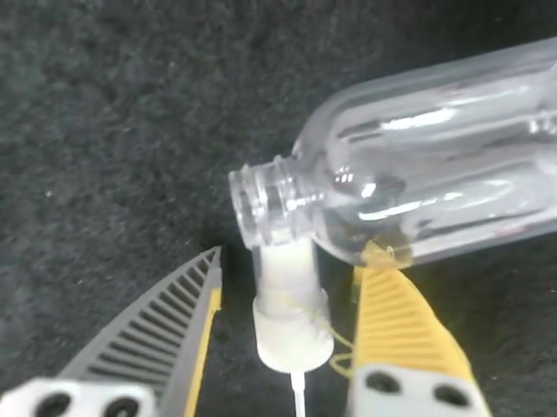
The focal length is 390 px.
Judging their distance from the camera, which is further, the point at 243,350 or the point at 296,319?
the point at 243,350

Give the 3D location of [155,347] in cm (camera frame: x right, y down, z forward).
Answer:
(-2.5, 3.2, 8.9)

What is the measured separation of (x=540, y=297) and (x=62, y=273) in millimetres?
166

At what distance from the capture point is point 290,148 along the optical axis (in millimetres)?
117

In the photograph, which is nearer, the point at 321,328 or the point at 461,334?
the point at 321,328

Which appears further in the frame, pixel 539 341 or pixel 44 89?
pixel 539 341

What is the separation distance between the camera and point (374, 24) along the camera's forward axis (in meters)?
0.11

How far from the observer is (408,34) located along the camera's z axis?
0.11 m

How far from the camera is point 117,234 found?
0.12 metres

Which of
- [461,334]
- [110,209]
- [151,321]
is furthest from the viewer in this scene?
[461,334]

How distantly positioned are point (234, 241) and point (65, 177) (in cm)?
5.3

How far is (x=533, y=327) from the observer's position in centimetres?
15.1

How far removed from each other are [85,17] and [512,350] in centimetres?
18.3

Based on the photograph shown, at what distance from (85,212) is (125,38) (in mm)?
51

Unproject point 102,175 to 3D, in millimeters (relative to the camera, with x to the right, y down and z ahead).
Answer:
(-48, -8, 114)

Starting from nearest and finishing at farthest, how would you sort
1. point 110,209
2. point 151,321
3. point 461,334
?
point 151,321 < point 110,209 < point 461,334

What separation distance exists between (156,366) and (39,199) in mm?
63

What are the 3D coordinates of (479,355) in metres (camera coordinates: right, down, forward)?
(0.082, 0.059, 0.153)

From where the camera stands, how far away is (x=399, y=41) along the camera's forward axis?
0.360 feet

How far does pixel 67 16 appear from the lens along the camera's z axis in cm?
9.9

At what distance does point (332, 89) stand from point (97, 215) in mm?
78

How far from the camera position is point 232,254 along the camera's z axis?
128 millimetres

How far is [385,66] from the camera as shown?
11.2 cm
